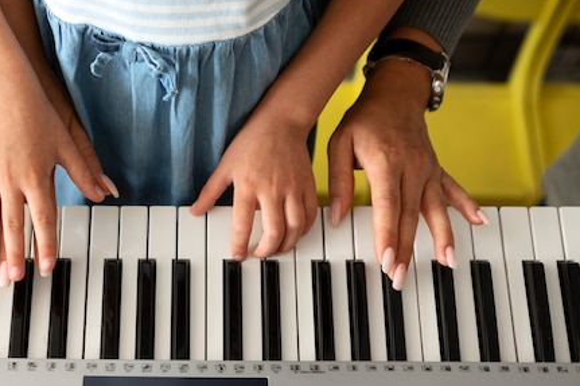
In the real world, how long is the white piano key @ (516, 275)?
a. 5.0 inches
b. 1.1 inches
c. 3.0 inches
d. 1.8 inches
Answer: a
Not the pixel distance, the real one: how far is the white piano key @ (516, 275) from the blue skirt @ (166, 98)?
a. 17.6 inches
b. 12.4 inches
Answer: b
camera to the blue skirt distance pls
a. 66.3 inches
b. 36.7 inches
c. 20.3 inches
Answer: b
